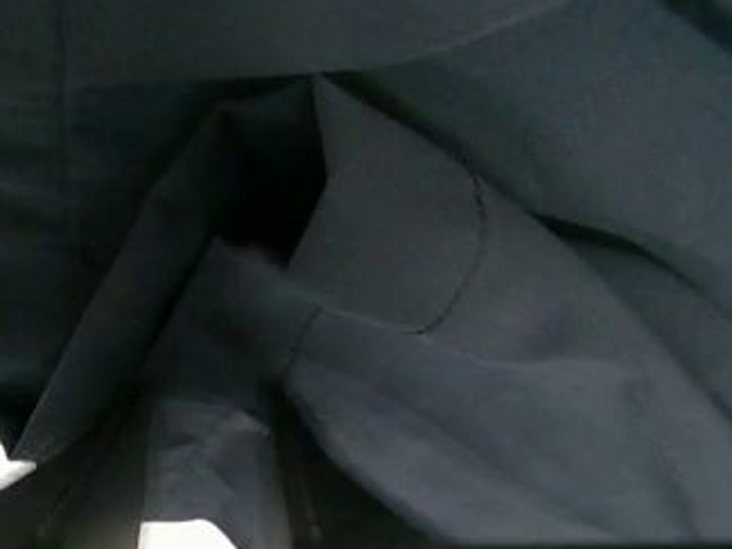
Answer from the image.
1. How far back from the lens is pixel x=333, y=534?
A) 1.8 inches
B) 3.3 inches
B
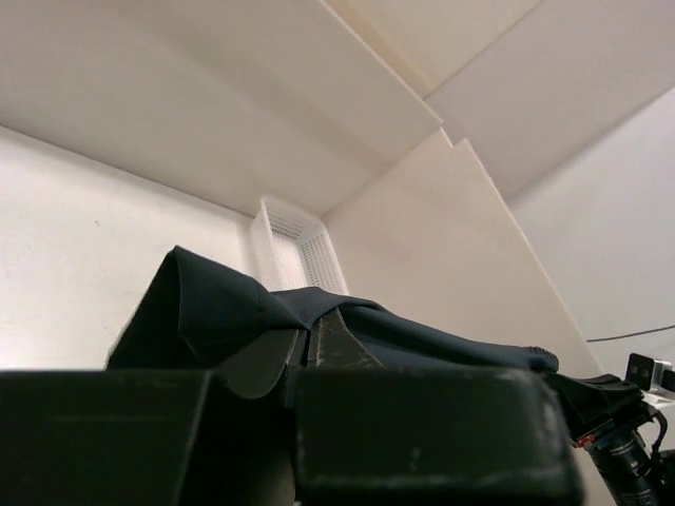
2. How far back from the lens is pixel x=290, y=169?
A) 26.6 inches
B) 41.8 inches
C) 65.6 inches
B
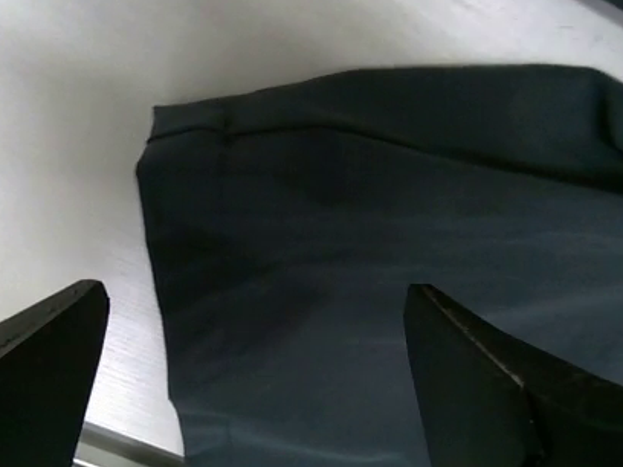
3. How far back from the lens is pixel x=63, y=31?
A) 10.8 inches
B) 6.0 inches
B
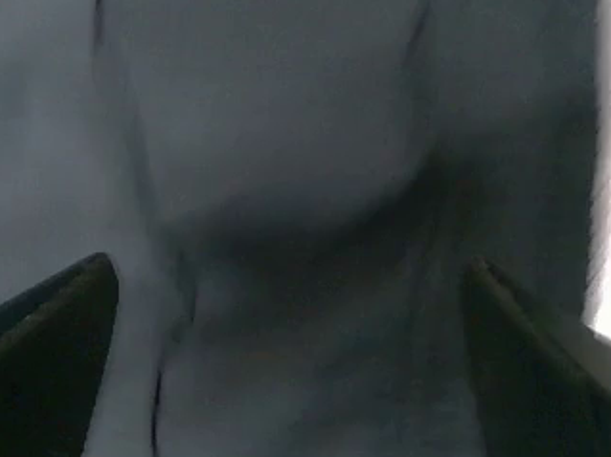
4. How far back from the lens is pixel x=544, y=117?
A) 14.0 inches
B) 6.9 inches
B
